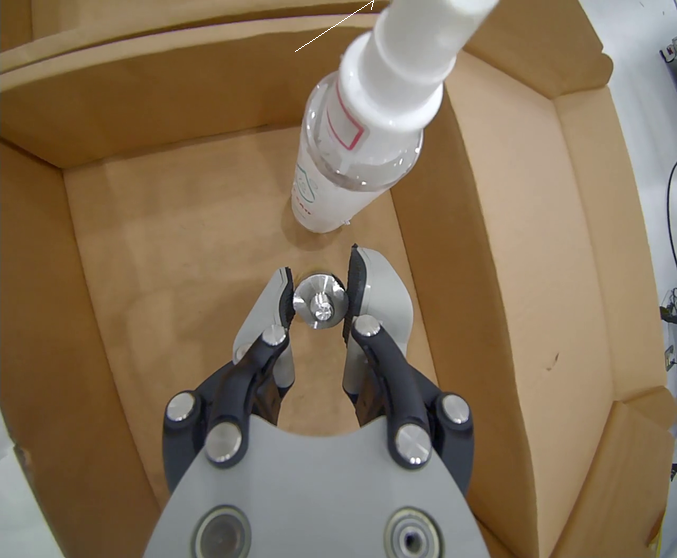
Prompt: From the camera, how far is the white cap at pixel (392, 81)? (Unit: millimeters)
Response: 52 millimeters, roughly.

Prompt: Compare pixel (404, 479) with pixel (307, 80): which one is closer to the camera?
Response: Pixel (404, 479) is closest.

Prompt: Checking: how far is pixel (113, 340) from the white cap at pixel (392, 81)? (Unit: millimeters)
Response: They're about 191 millimeters apart.

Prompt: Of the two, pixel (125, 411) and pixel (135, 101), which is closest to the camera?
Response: That's pixel (135, 101).

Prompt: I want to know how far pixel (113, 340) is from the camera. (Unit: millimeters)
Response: It's about 147 millimeters away.

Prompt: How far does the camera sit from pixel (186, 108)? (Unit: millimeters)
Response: Roughly 133 millimeters.

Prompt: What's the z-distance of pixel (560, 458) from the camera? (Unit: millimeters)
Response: The camera is 143 millimeters from pixel (560, 458).

